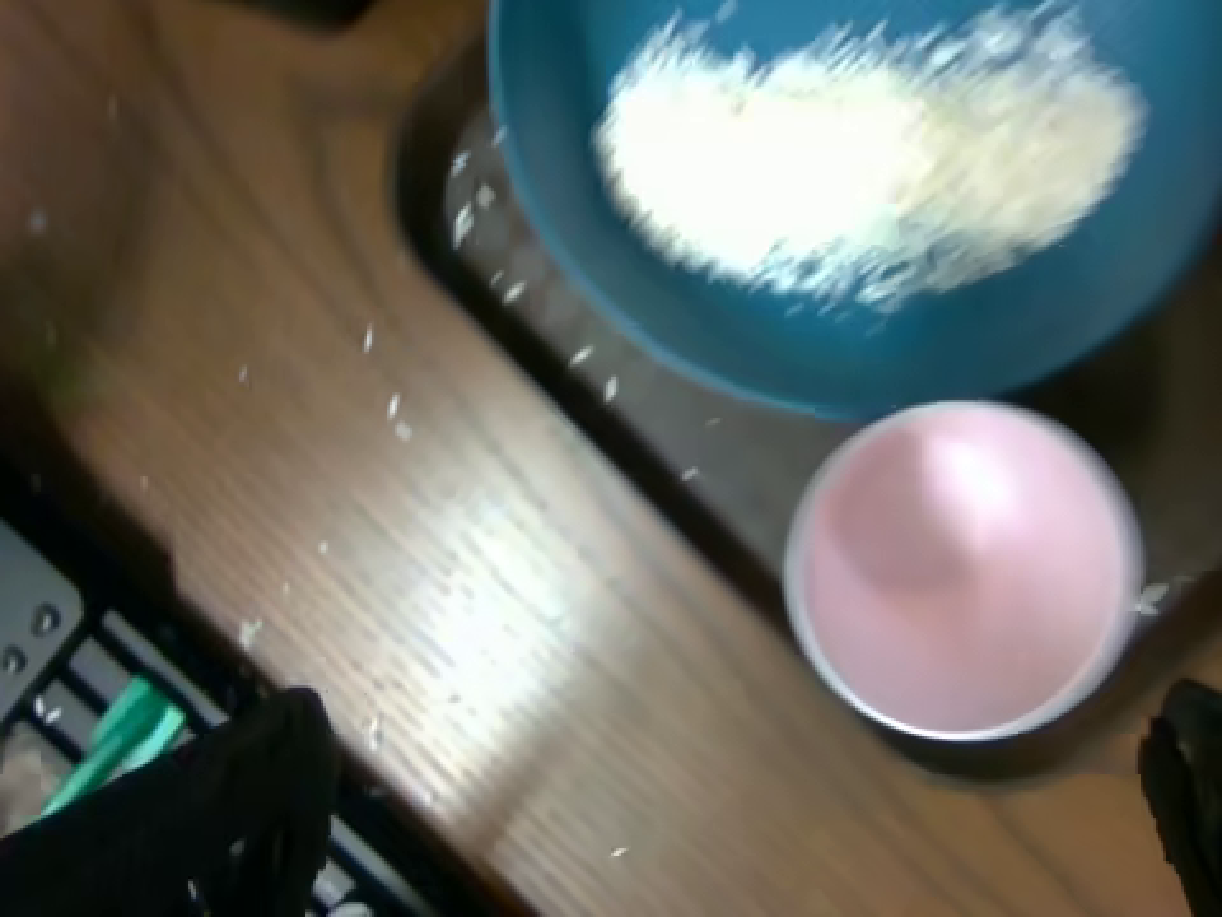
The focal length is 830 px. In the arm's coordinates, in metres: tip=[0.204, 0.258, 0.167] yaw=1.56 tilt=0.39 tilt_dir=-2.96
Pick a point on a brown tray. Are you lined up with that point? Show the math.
Brown tray: pixel (660, 472)
Spot straight below the gripper: (770, 536)
Offset right in the image ≈ -0.036 m
Offset up in the image ≈ 0.021 m
Image right, in the arm's axes = (cos(yaw), sin(yaw)) = (cos(1.56), sin(1.56)) = (0.011, 1.000)
Image up, in the arm's axes = (-sin(yaw), cos(yaw)) = (-1.000, 0.011)
Move = offset right · image right + offset up · image up = -0.036 · (0.011, 1.000) + 0.021 · (-1.000, 0.011) = (-0.021, -0.036) m
Goal = tip + move = (0.204, 0.258) + (-0.021, -0.036) = (0.183, 0.222) m
Length of the move = √((-0.021)² + (-0.036)²) = 0.042 m
Lined up (within 0.02 m)? 0.042 ≥ 0.02, so no
